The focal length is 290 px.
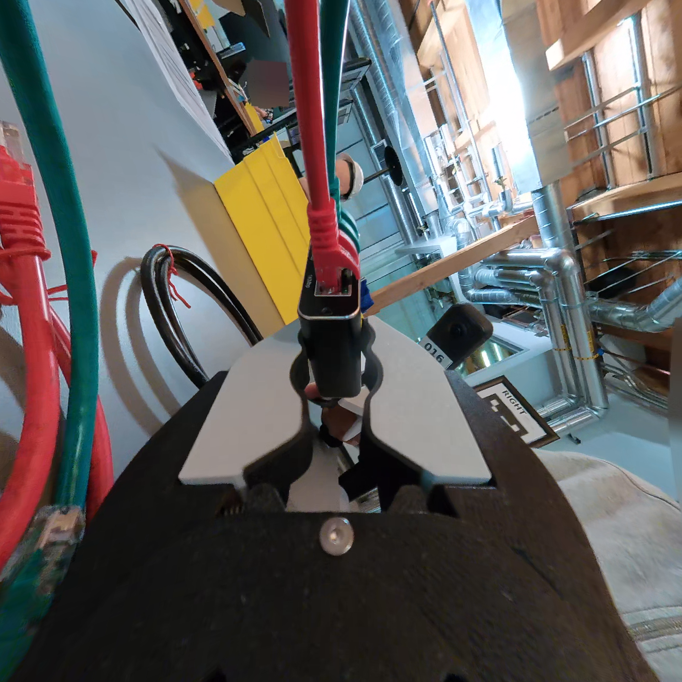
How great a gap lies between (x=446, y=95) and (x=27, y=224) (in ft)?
18.520

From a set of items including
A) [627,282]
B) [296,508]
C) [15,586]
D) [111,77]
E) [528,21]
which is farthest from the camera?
[627,282]

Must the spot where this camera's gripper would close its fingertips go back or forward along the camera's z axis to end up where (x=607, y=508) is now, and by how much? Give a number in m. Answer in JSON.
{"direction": "forward", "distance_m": 0.169}

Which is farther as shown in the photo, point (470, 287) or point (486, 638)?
point (470, 287)

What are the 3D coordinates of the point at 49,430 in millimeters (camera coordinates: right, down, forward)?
(-73, 22, 71)

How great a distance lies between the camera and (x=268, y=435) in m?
0.072

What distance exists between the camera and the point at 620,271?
2737 millimetres

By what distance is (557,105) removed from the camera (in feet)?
7.053

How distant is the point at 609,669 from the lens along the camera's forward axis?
1.49 inches

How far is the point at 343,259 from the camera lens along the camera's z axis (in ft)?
0.307

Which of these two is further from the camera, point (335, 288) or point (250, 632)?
point (335, 288)

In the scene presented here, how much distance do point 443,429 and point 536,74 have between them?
313.9 cm

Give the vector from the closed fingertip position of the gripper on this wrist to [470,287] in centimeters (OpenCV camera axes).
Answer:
(189.9, -76.9, 404.9)

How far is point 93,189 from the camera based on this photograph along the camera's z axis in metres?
0.148

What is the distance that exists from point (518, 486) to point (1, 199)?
0.491 feet

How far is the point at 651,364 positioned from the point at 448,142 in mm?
3595

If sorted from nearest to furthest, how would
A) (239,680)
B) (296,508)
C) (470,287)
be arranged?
(239,680)
(296,508)
(470,287)

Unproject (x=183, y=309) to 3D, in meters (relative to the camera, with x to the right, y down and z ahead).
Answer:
(-0.097, -0.019, 0.176)

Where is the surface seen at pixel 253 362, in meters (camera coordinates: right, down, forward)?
(-0.030, 0.007, 0.098)

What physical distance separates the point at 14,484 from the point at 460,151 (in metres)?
5.409

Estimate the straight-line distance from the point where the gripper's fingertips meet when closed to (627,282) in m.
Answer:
3.803

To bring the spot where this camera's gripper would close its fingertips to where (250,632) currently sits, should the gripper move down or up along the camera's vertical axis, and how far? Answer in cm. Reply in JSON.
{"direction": "down", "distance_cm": 5.0}

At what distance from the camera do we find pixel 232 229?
1.203 ft

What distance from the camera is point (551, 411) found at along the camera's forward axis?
2.929 meters

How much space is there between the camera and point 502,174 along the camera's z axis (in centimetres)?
266.4

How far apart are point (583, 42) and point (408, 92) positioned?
2.562m
